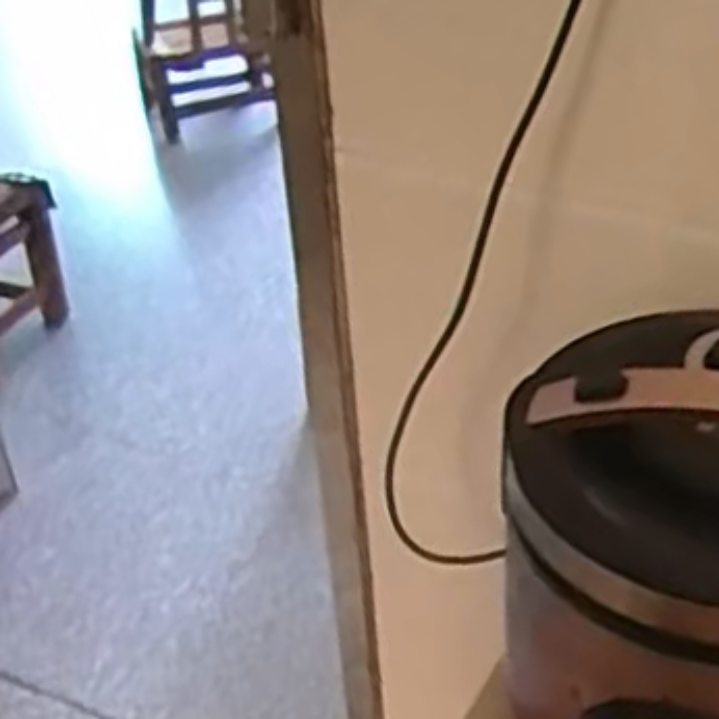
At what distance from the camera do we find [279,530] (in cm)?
172.5

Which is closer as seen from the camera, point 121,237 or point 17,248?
point 17,248

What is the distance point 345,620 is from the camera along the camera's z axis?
158.9 cm

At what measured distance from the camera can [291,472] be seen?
1.834 metres

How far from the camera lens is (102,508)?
1.764 m

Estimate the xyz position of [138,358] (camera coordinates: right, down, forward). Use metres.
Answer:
(-0.342, 0.001, 1.966)

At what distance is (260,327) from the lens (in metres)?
1.982

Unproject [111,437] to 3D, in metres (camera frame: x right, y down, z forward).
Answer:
(-0.364, 0.116, 1.854)

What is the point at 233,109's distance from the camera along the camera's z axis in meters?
2.504

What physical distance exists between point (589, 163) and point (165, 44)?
1.798 metres

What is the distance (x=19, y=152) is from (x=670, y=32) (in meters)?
2.211

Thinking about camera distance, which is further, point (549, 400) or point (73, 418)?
point (73, 418)

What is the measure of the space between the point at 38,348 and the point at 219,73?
2.405 ft

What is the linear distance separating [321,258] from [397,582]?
0.339m

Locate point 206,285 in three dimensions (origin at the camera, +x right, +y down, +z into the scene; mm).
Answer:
(-242, -116, 2023)

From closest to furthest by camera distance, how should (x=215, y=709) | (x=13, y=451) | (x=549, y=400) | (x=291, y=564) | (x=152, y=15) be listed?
(x=549, y=400)
(x=215, y=709)
(x=291, y=564)
(x=13, y=451)
(x=152, y=15)

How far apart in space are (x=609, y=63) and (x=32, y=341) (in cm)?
142.6

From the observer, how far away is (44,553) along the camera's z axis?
5.545 feet

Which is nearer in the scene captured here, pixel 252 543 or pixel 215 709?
pixel 215 709

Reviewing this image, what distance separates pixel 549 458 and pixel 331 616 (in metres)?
0.946

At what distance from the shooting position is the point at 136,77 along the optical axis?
2484 millimetres

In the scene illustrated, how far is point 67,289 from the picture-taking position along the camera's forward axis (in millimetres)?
2043

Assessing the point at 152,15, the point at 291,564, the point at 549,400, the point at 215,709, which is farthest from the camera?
the point at 152,15
